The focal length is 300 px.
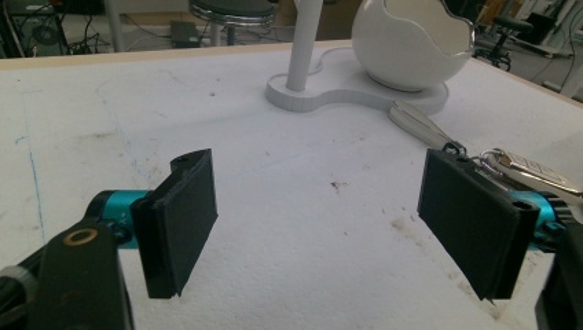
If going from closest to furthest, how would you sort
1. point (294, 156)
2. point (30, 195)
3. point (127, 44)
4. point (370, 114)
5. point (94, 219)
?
point (94, 219) < point (30, 195) < point (294, 156) < point (370, 114) < point (127, 44)

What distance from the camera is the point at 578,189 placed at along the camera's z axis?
0.788 ft

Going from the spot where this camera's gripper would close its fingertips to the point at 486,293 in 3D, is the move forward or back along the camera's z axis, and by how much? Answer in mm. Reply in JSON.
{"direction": "back", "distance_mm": 39}

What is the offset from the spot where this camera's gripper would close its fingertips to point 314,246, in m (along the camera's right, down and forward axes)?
(0.004, 0.041, 0.063)

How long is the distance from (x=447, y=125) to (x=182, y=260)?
1.094 feet

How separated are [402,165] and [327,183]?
0.256 ft

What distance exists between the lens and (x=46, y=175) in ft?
0.602

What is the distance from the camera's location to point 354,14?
230.8cm

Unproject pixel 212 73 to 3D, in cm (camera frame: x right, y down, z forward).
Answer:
(-8.8, -10.2, 33.1)

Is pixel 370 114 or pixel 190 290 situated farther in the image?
pixel 370 114

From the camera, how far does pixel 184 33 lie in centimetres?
199.9

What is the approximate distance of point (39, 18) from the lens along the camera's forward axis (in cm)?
119.0

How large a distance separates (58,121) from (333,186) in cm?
21.3

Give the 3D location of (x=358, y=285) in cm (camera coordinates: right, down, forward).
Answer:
(3.6, 6.6, 16.2)

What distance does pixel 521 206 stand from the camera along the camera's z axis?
0.069 meters

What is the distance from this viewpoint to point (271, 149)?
0.243 metres

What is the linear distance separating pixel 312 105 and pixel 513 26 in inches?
118.32

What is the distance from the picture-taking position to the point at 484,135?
0.332m

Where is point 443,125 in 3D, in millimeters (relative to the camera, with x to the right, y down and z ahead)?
(169, -44, 331)

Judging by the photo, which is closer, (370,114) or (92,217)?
(92,217)

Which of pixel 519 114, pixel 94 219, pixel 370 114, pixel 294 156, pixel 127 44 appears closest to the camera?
pixel 94 219

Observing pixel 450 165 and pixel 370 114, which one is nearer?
pixel 450 165

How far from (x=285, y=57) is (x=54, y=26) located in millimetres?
1345

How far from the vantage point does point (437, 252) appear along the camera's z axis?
190mm

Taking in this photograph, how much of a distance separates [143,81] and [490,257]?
12.24 inches

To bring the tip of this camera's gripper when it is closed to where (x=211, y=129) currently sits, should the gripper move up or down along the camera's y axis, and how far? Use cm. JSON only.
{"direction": "up", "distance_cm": 3.7}

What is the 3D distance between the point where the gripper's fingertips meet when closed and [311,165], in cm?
12.3
